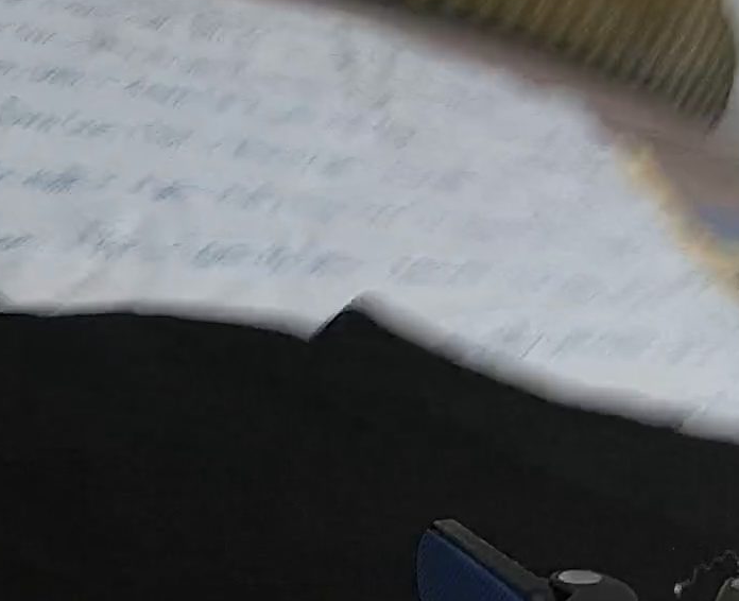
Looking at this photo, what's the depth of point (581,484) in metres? Point (581,484) has a depth from the camera of 0.428 metres.
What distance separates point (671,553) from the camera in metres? Along the camera's viewing axis, point (671,553) is 0.432 metres out.
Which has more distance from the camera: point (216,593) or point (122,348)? Ranking point (122,348) and point (216,593) by depth, the farther comes out as point (122,348).
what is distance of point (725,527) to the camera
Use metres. The depth at point (725,527) is 0.492 metres.
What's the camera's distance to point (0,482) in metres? Point (0,482) is at a depth of 0.246 metres.
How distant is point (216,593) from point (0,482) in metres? distance from point (0,482) to point (216,593) is roughly 0.084 metres
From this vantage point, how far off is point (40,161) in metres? The range from the camera to point (40,161) is 0.441 metres.
